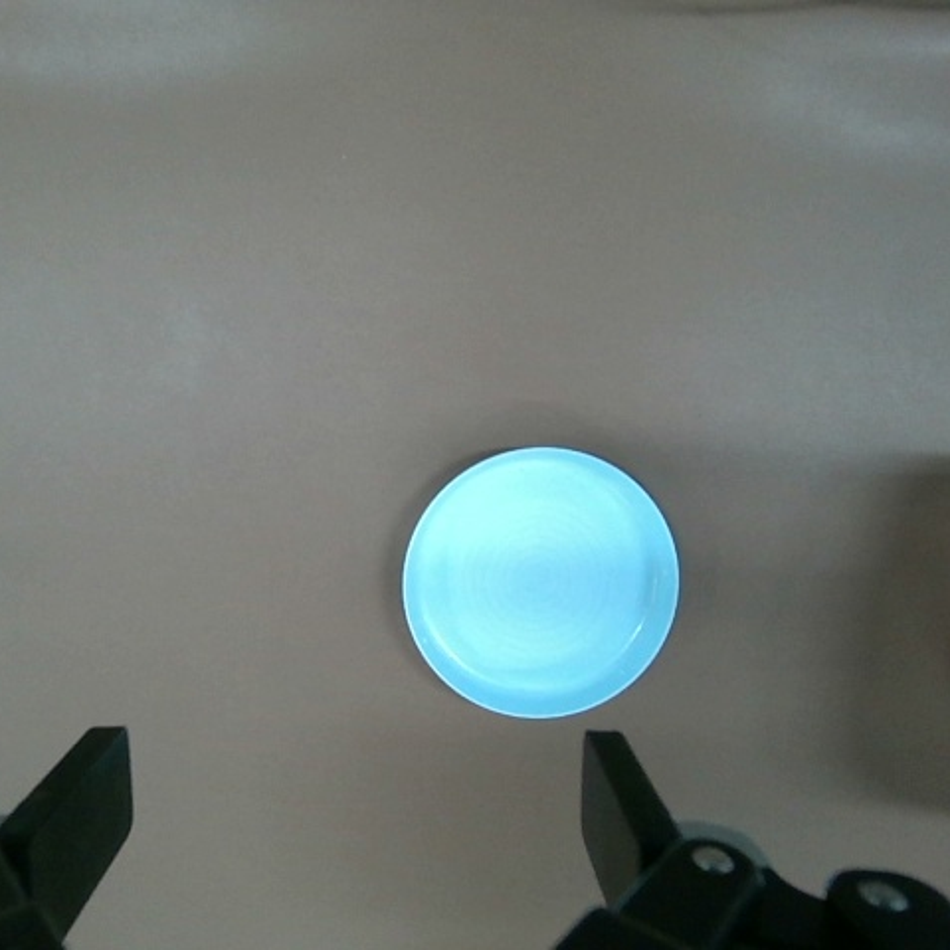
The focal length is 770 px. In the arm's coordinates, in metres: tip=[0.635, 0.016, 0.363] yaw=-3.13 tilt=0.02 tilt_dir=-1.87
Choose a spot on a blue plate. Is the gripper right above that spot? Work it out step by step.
Blue plate: at (541, 572)
Going straight down, the gripper lands at: (386, 538)
Error right in the picture ~ 0.106 m
Error up in the picture ~ -0.025 m
Picture right, in the arm's axes = (cos(yaw), sin(yaw)) = (cos(-3.13), sin(-3.13)) = (-1.000, -0.012)
Picture up, in the arm's axes = (-sin(yaw), cos(yaw)) = (0.012, -1.000)
Move = error right * picture right + error up * picture up = 0.106 * (-1.000, -0.012) + (-0.025) * (0.012, -1.000) = (-0.106, 0.024) m
Target = tip + move = (0.635, 0.016) + (-0.106, 0.024) = (0.529, 0.040) m
Distance to move = sqrt((-0.106)**2 + 0.024**2) = 0.109 m
Lined up (within 0.02 m)? 0.109 >= 0.02, so no
